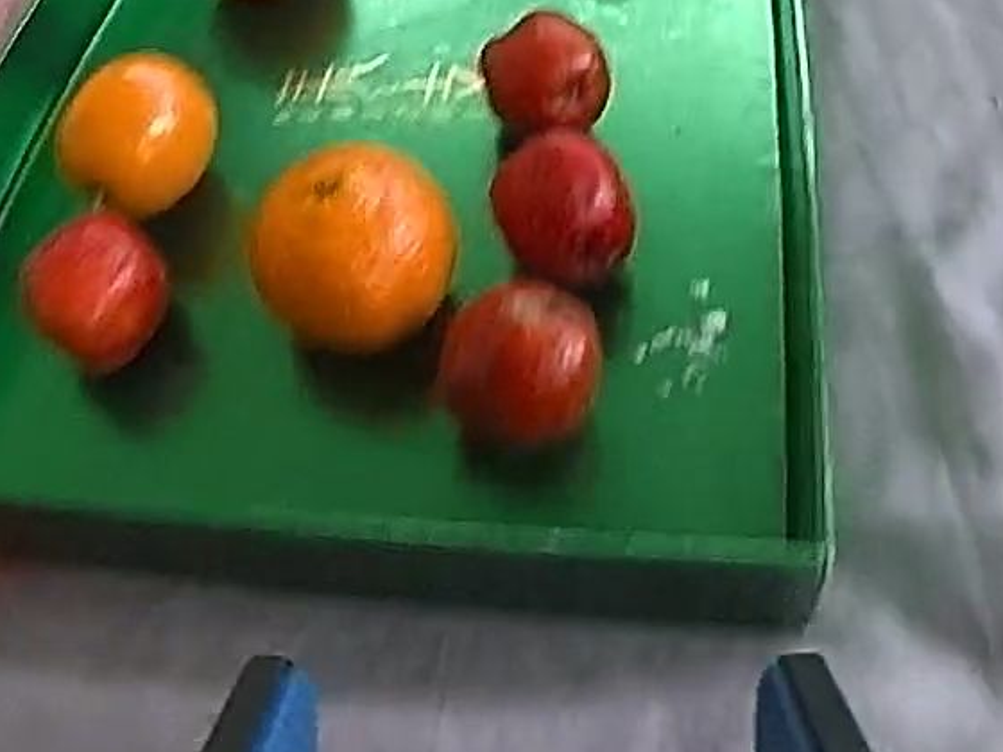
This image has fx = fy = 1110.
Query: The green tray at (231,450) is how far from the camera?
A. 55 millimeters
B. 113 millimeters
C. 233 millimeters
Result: C
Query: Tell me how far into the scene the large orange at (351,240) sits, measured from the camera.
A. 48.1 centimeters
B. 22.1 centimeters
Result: B
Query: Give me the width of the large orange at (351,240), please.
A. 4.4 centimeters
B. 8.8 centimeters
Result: A
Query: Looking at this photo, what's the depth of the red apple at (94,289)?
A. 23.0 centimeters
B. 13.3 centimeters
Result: A
